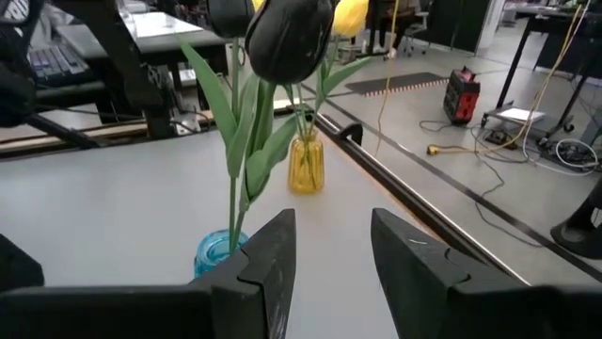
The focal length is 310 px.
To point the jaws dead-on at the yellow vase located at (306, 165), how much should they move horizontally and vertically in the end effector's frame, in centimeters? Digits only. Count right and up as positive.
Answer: -1.2, -12.0
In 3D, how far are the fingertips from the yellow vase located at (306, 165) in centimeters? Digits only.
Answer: 42.4
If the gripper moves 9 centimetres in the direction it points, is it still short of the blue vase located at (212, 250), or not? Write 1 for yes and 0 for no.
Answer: 1
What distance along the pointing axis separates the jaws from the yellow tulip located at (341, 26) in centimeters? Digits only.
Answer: 28.3
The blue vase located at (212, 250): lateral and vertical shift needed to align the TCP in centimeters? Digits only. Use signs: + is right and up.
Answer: -9.5, -10.5
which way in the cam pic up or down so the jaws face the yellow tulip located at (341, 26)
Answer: up
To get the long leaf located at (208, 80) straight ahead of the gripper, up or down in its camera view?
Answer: up
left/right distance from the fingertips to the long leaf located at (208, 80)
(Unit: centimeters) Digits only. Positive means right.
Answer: -8.6
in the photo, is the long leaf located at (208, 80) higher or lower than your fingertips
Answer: higher
